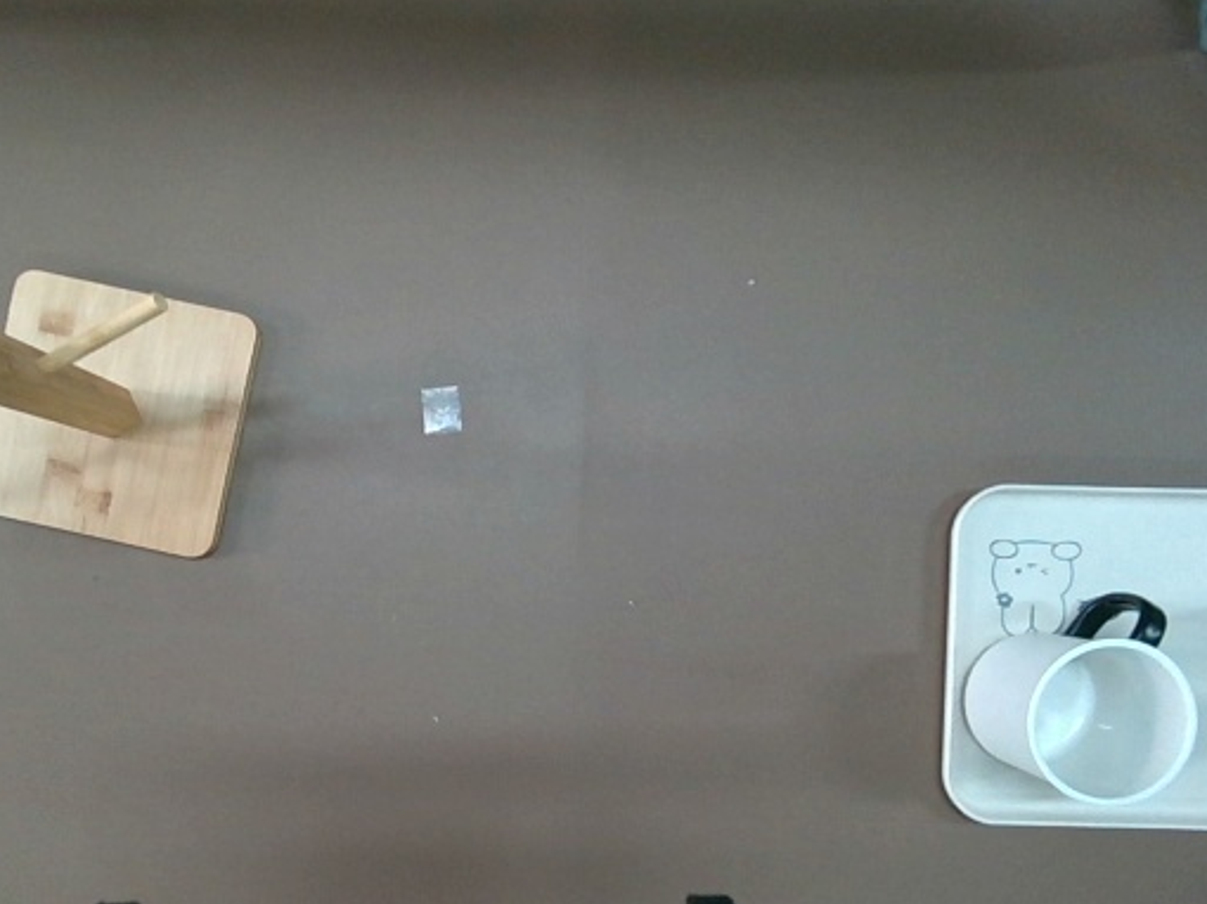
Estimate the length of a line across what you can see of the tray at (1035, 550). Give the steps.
Physical size ≈ 21.9 cm
Edges: (1084, 824), (1091, 488)
Size in pixels = √((1091 - 1084)² + (824 - 488)²) = 336 px
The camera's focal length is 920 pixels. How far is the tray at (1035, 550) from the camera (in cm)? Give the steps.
Depth = focal length · physical size / size in pixels = 920 · 21.9 / 336 = 60.0 cm
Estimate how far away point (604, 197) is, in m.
0.59
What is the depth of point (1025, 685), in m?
0.53
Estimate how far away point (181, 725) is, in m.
0.60
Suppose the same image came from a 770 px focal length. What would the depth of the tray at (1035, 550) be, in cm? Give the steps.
Depth = focal length · physical size / size in pixels = 770 · 21.9 / 336 = 50.2 cm
